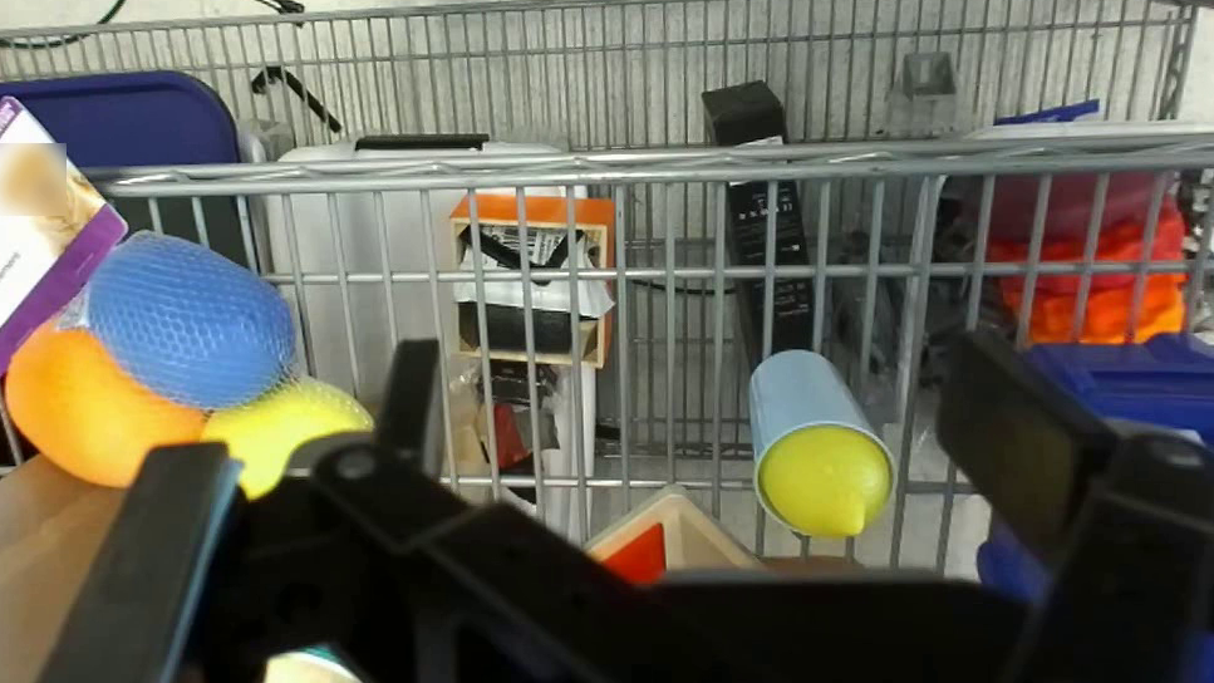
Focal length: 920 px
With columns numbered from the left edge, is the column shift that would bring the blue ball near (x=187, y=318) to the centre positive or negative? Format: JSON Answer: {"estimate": "positive"}
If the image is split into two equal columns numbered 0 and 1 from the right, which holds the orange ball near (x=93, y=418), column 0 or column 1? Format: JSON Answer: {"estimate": "column 1"}
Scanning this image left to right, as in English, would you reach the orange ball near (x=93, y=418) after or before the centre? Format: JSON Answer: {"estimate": "before"}
